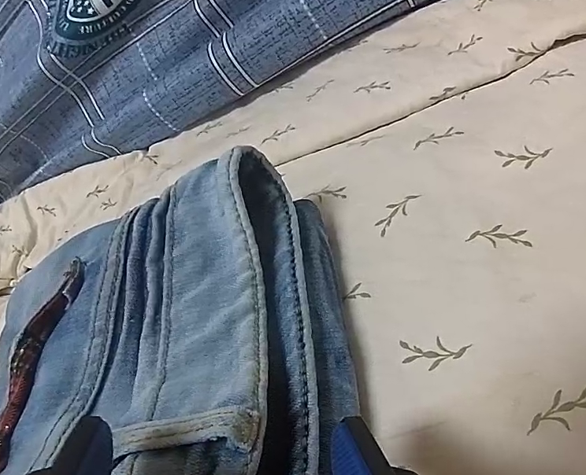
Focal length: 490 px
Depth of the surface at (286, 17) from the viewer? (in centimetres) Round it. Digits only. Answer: 35
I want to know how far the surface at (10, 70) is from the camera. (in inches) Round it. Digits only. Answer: 17
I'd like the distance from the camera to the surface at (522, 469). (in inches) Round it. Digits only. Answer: 5
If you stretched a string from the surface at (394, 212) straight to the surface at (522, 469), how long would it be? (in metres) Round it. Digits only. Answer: 0.13
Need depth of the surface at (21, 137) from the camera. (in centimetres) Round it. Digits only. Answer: 44
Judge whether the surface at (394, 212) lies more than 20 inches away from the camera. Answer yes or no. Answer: No.
